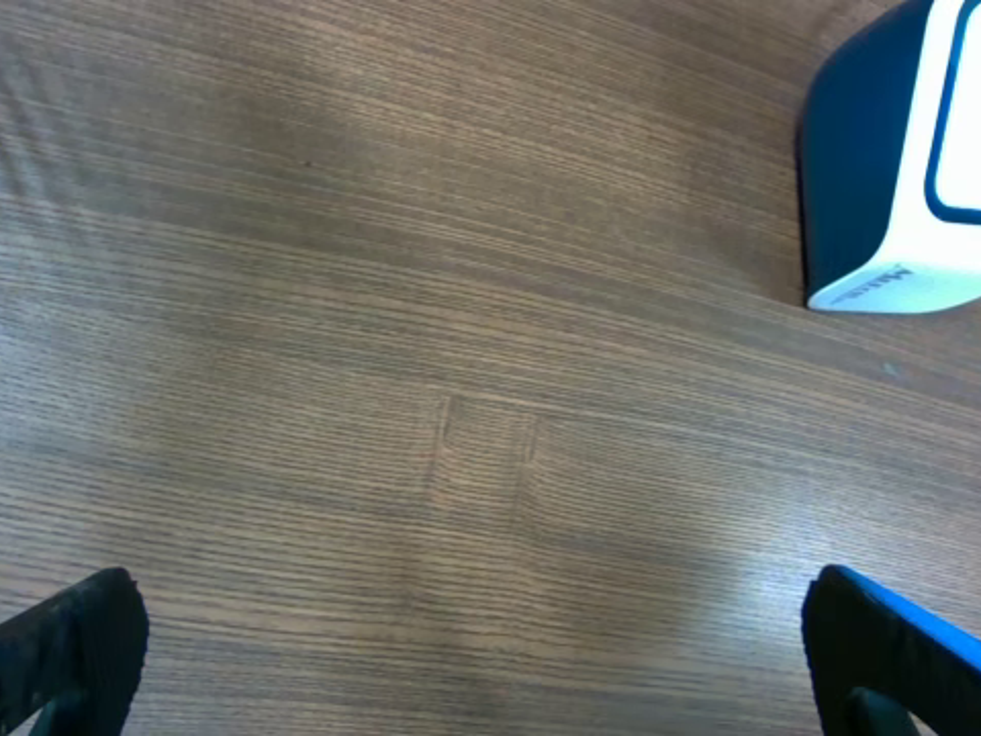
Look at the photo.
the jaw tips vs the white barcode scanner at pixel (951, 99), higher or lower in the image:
lower
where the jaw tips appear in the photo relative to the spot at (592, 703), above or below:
above
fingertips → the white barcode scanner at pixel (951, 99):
26.8 cm
